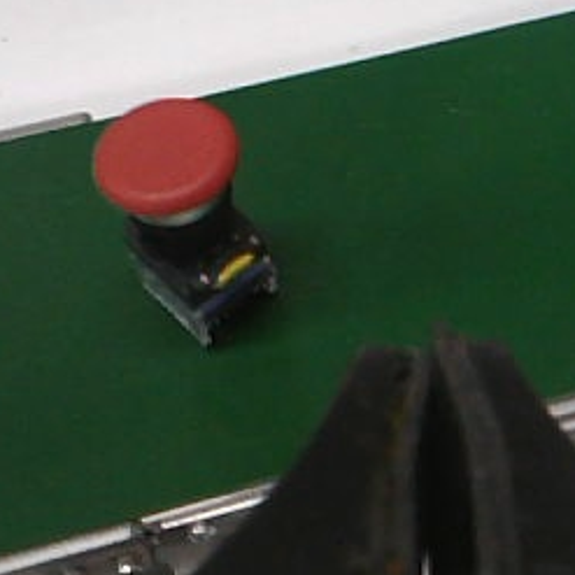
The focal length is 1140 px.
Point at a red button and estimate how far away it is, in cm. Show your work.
Location: (166, 161)
Edge pixels: (94, 157), (236, 157)
Size in the image = 236 - 94 = 142 px
Real size: about 3.9 cm
Distance = focal length * real size / size in the image = 1140 * 3.9 / 142 = 31.3 cm
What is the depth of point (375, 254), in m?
0.372
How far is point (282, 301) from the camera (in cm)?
36.3
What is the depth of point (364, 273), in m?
0.368
